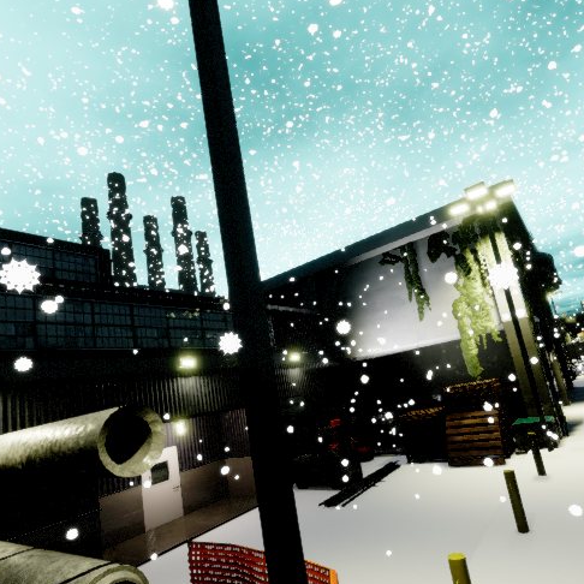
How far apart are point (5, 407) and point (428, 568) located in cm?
985

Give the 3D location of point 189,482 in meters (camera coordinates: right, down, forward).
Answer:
(-3.81, 7.19, 14.20)

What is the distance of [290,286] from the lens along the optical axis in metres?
23.5

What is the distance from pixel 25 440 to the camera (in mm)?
7240

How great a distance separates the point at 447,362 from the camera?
834 inches

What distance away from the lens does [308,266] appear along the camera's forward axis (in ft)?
71.9

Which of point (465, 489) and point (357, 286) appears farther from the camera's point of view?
point (357, 286)

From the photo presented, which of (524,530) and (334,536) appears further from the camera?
(334,536)

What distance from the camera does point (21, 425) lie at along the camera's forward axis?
9327 mm

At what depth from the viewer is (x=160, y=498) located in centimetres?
1324

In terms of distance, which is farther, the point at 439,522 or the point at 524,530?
the point at 439,522

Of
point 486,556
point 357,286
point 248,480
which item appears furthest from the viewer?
point 357,286

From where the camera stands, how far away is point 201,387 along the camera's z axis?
532 inches

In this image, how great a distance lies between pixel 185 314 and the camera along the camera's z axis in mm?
14178

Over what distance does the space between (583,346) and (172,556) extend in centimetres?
8803

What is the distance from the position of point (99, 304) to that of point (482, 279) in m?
15.2

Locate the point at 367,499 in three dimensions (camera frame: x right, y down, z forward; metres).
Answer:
(2.42, 6.62, 11.63)

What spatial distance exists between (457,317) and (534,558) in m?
12.3

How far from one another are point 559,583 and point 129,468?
6699 mm

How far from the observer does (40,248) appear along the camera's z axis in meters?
14.1

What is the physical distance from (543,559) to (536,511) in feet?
7.61

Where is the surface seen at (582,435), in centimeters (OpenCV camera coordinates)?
(1131, 560, 1386)

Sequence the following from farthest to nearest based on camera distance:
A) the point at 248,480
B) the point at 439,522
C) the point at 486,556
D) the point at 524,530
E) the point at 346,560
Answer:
the point at 248,480 > the point at 439,522 > the point at 346,560 > the point at 524,530 > the point at 486,556
